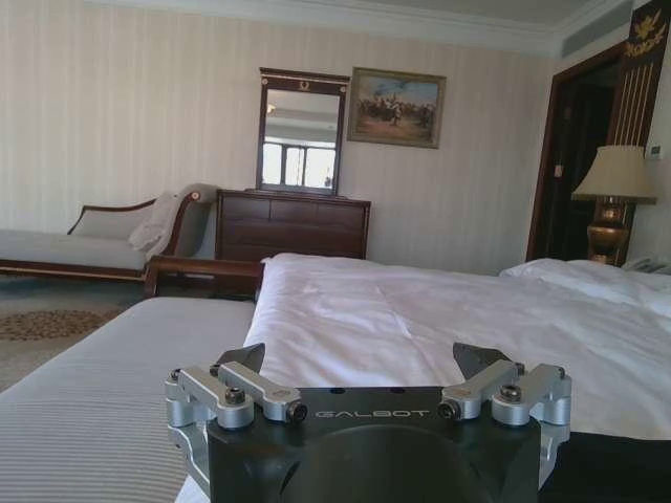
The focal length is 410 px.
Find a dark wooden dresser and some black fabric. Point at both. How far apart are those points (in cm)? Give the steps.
Dark wooden dresser: pixel (262, 224), depth ~ 310.5 cm
Black fabric: pixel (600, 468), depth ~ 39.5 cm
Offset across the image ~ 93.4 cm
Depth offset = 310.5 - 39.5 = 271.0 cm
Distance = sqrt(offset across the image**2 + depth offset**2) = sqrt(93.4**2 + 271.0**2) = 286.6 cm
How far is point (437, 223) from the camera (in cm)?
370.1
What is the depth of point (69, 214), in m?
3.450
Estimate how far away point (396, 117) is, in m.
3.531
